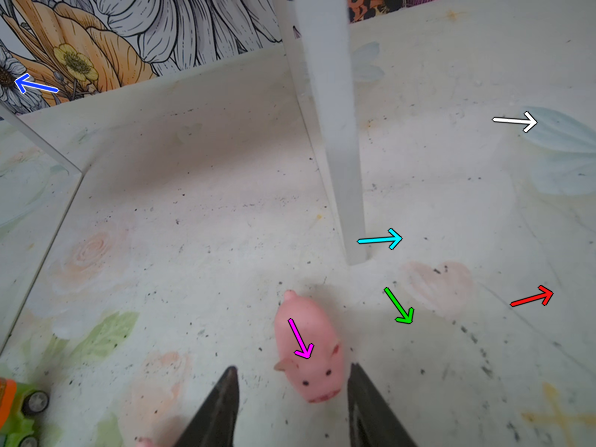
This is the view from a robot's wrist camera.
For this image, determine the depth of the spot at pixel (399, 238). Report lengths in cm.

roughly 16.4 centimeters

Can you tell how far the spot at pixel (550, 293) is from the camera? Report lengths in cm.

roughly 12.9 centimeters

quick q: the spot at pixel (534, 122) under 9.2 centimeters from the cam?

no

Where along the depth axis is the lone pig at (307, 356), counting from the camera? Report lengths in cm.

roughly 11.4 centimeters

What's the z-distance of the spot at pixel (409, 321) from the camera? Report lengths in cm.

roughly 13.5 centimeters

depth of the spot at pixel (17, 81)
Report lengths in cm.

roughly 47.8 centimeters

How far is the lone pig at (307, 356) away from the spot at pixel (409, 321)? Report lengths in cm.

roughly 6.1 centimeters

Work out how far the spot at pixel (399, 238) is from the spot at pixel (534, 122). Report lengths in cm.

roughly 13.6 centimeters

